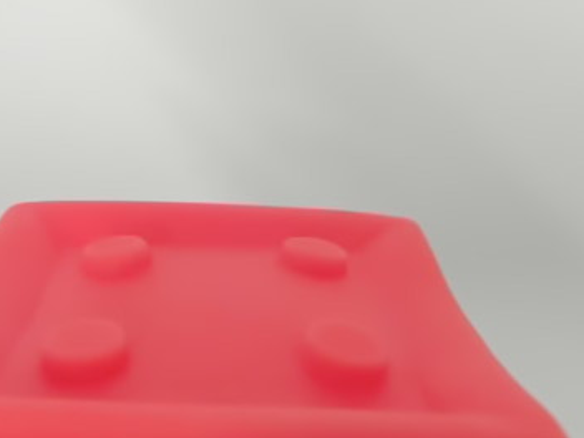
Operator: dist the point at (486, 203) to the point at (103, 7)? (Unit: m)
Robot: about 0.118 metres
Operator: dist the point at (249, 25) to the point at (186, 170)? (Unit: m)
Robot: about 0.043 metres
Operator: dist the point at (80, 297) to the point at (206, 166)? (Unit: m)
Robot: about 0.153 metres
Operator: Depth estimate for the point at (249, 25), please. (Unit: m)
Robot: about 0.220 metres
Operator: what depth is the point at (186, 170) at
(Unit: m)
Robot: about 0.231 metres
